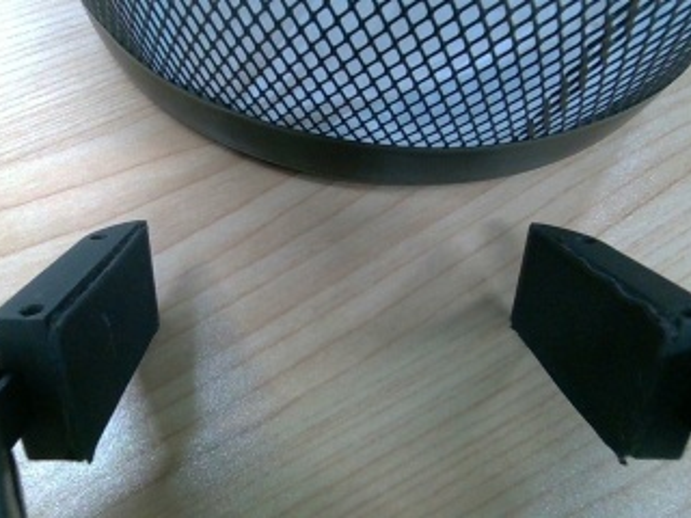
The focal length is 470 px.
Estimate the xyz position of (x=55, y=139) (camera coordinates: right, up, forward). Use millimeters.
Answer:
(-75, 31, 114)

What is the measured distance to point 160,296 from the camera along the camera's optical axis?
100 mm

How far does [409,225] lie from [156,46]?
2.68 inches

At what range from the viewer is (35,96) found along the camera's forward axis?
119 millimetres

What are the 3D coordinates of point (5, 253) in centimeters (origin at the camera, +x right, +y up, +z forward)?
(-7.8, 0.1, 10.0)

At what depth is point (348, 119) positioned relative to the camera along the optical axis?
0.09 m

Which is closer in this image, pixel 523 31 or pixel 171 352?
pixel 523 31

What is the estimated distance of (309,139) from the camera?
0.10 m

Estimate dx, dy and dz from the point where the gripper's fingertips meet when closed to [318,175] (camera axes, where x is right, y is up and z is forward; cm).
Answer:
(-0.3, 1.6, 0.8)

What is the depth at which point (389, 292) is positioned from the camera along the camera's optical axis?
105 mm

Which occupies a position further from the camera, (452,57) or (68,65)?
(68,65)

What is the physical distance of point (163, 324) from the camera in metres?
0.10

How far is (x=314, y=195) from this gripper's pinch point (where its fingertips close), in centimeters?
1.3

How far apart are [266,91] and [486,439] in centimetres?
8.1

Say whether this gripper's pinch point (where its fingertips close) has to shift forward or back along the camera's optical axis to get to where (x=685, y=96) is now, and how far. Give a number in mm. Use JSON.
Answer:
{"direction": "forward", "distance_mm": 29}

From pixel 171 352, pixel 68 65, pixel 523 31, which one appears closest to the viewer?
pixel 523 31

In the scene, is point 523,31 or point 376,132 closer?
point 523,31

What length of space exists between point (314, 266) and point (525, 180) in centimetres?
5.8

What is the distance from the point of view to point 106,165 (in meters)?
0.11

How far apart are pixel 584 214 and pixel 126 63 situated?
118 millimetres

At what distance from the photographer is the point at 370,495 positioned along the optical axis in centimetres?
8.8

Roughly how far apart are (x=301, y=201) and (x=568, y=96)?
5.9 cm

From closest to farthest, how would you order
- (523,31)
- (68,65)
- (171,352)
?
(523,31) → (171,352) → (68,65)

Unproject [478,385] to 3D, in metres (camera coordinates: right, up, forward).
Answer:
(0.027, -0.026, 0.099)

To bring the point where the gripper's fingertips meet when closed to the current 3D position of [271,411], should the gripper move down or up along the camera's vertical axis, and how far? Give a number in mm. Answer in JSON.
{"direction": "down", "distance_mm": 35}

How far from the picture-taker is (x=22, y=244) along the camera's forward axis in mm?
102

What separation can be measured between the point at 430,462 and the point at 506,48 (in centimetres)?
7.5
